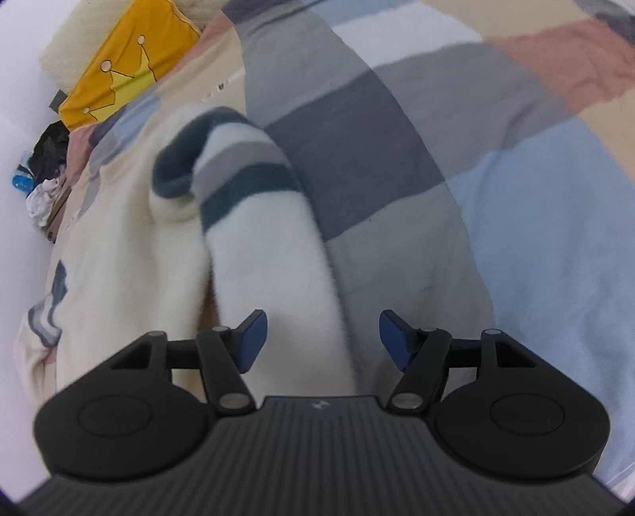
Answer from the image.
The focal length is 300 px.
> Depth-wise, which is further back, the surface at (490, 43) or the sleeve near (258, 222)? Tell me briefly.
Farther: the surface at (490, 43)
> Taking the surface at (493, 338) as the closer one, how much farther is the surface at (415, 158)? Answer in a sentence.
It's 5.0 inches deeper.
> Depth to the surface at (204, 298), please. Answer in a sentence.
It's 8.7 inches away.
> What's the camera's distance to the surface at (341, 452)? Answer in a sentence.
It's about 1.7 inches away.
